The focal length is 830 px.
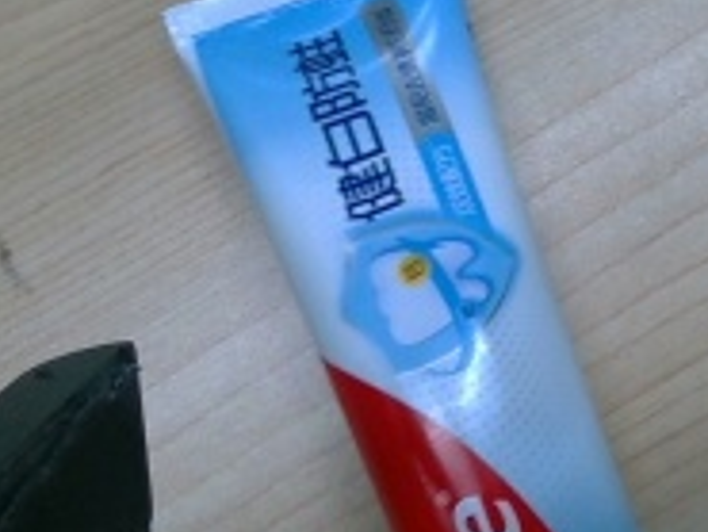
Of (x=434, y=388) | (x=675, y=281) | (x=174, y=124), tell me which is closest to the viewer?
(x=434, y=388)

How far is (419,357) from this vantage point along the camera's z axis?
139mm

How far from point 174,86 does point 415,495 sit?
10.2cm

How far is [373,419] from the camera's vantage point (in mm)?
140

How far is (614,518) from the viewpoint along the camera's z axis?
134 millimetres

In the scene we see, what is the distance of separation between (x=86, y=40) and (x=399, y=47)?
7.2cm

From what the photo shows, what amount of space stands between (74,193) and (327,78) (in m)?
0.063

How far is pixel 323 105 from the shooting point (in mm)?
157

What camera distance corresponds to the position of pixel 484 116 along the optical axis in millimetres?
155

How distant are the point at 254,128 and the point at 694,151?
0.085m

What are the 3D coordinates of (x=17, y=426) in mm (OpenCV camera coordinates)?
(-30, 15, 76)

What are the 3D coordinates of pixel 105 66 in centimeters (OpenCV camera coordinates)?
(-5.3, -4.2, 18.6)

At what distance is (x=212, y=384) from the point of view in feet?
0.564

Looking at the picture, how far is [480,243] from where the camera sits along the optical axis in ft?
0.475

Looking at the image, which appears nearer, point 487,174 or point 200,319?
point 487,174

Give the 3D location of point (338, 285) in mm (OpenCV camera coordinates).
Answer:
(-2, 4, 147)

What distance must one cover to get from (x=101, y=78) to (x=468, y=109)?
0.082 metres

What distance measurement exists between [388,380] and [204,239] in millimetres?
58

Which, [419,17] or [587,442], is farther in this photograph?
[419,17]

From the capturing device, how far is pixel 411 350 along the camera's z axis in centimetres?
14.0

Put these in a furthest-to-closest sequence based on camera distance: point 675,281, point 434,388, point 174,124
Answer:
1. point 174,124
2. point 675,281
3. point 434,388

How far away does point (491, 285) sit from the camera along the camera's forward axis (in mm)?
142

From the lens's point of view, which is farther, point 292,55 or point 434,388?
point 292,55
